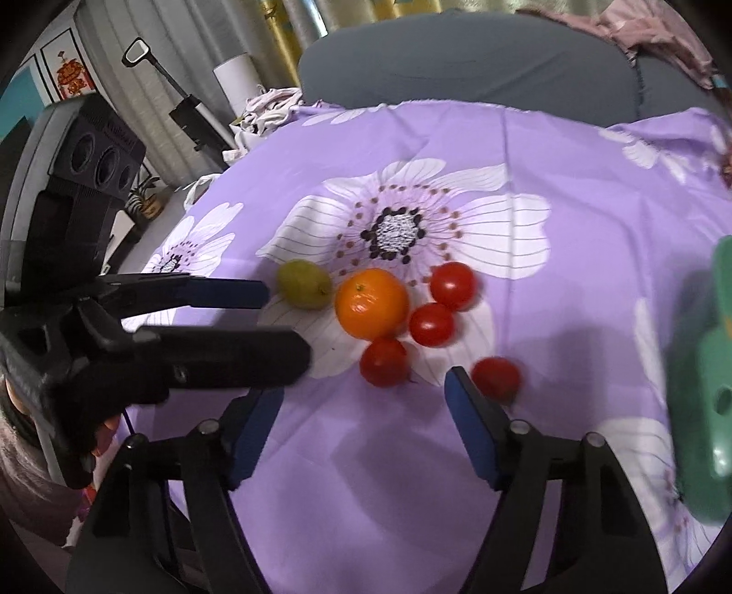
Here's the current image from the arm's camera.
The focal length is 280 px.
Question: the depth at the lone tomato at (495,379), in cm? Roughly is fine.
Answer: About 13 centimeters

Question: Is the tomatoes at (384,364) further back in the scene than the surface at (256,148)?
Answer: No

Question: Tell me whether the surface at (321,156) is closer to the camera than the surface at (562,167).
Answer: No

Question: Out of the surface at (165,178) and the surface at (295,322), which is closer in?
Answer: The surface at (295,322)

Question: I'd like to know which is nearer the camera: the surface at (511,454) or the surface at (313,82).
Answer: The surface at (511,454)

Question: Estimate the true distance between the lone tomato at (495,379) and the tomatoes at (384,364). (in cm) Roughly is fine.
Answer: About 6 centimeters

